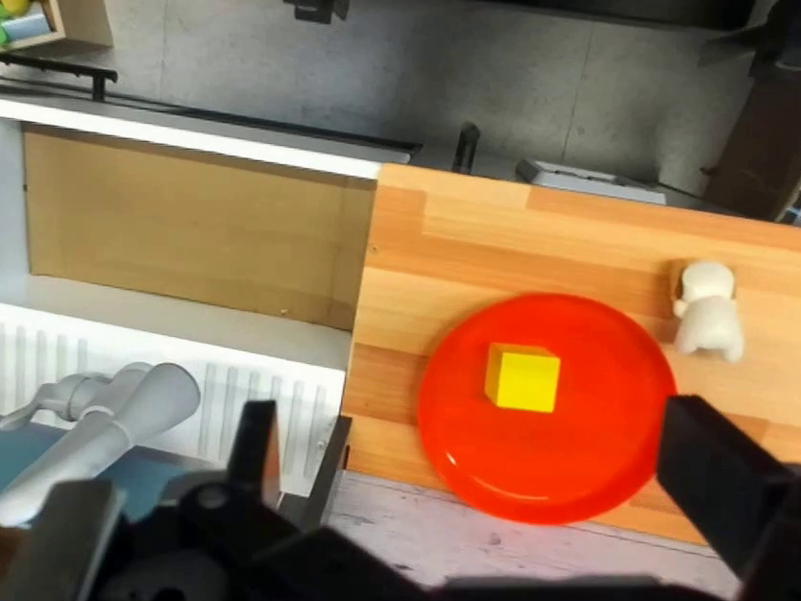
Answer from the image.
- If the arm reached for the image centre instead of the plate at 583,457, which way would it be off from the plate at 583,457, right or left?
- left
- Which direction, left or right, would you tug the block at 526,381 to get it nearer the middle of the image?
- left
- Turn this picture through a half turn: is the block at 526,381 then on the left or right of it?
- left
